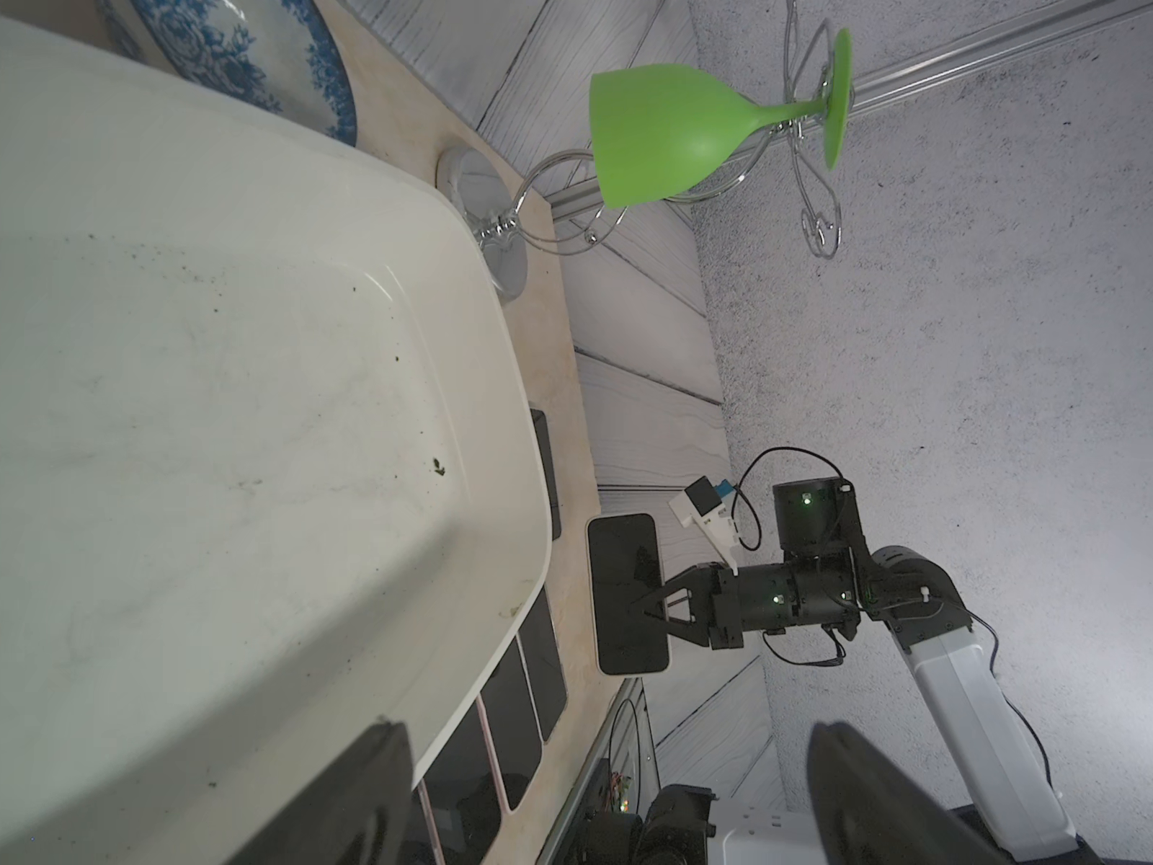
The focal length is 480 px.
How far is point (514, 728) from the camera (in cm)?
45.0
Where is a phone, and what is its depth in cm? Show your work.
Pixel: (623, 651)
Opposite edges: (592, 599), (658, 592)
Size in pixels = √((658 - 592)² + (599 - 592)²) = 66 px
Real size ≈ 6.4 cm
Distance from the camera = focal length × real size / size in pixels = 480 × 6.4 / 66 = 46.5 cm
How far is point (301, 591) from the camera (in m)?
0.269
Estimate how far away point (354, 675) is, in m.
0.285
